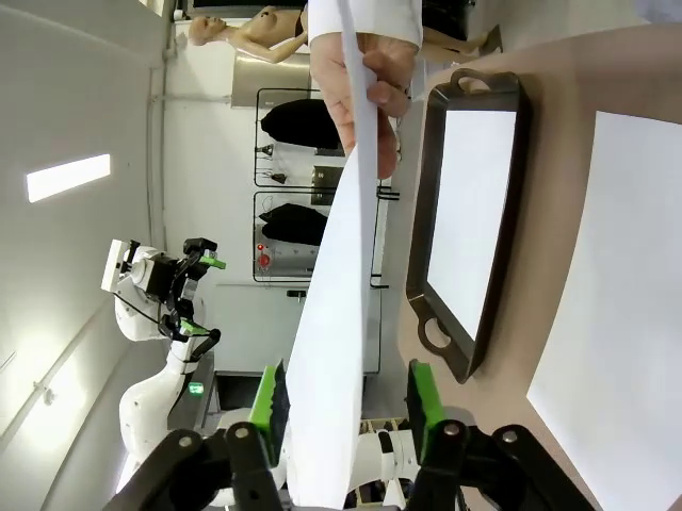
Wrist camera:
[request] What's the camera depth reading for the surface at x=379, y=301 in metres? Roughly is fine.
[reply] 4.7 m
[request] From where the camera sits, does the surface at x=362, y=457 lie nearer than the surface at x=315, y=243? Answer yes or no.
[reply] yes
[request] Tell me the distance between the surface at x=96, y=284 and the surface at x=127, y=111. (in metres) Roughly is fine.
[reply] 1.6 m
